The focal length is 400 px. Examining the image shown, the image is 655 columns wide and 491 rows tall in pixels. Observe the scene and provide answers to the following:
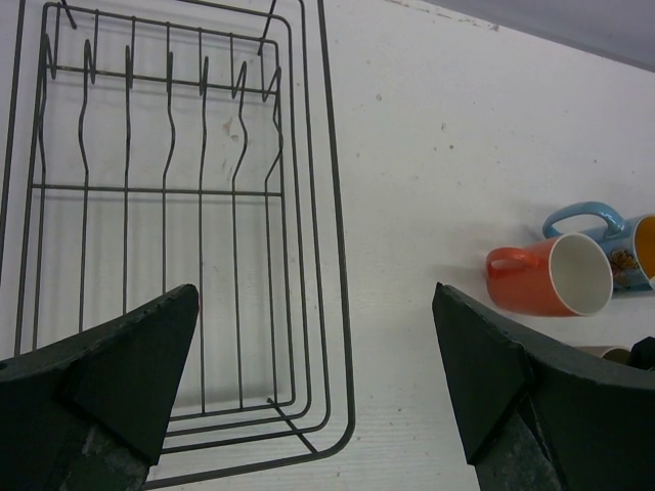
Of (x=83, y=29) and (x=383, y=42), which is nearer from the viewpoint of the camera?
(x=83, y=29)

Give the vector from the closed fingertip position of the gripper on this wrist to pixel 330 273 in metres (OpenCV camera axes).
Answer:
(0.004, 0.001, 0.258)

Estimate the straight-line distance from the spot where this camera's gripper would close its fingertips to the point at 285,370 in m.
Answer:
0.24

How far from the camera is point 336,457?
371 millimetres

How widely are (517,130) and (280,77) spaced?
32.3 centimetres

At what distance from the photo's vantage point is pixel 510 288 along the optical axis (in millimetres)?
423

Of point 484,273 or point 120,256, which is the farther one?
point 484,273

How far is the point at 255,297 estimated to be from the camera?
0.38 m

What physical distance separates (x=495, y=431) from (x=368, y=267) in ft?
1.08

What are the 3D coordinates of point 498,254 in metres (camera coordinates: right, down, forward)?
(0.162, 0.005, 0.390)

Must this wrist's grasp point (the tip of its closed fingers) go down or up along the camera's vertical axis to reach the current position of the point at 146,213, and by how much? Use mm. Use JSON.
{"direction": "up", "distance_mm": 57}

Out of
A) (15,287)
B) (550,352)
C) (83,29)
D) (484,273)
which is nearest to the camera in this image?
(550,352)

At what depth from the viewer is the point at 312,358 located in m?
0.38

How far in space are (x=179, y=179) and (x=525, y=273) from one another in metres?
0.35

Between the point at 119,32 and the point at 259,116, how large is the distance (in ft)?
0.51

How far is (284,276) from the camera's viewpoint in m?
0.39

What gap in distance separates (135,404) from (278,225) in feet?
0.99

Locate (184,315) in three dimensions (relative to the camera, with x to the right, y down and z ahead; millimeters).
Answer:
(-52, 23, 139)

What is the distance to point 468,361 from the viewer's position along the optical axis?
0.11 m

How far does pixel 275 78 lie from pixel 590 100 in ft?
1.58

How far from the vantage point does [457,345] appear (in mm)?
121

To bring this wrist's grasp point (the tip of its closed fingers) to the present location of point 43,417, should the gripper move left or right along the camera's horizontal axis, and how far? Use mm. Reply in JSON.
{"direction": "left", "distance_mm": 45}

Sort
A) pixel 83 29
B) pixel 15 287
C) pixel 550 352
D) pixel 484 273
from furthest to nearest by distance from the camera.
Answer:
pixel 484 273 > pixel 83 29 > pixel 15 287 > pixel 550 352

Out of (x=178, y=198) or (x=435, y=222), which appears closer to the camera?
(x=178, y=198)

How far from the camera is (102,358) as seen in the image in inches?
3.56

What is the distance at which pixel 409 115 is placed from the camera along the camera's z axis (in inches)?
18.93

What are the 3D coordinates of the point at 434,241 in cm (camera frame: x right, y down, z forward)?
(11.4, -0.8, 45.5)
